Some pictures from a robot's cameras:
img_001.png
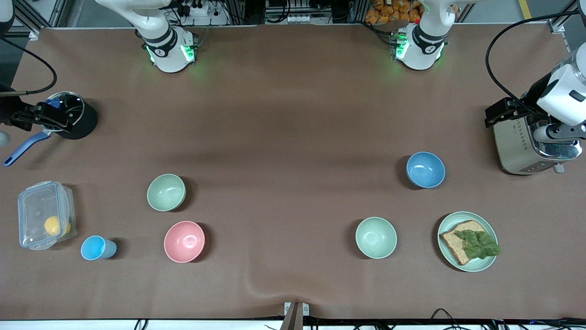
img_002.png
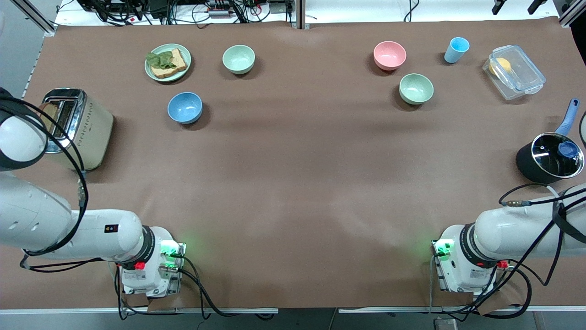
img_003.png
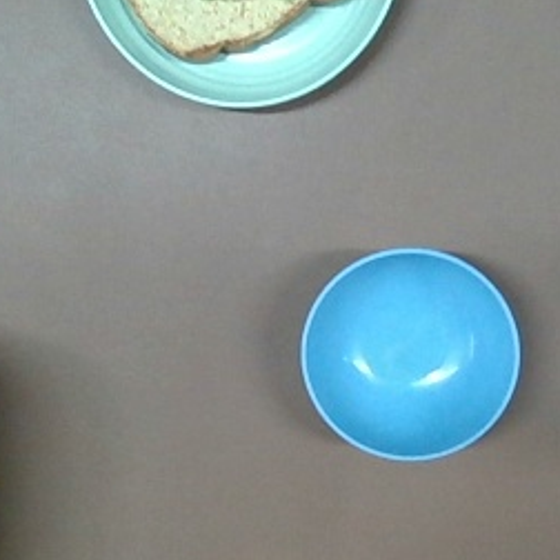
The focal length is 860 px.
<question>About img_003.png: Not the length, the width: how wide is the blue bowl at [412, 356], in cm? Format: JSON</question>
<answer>{"value_cm": 14.2}</answer>
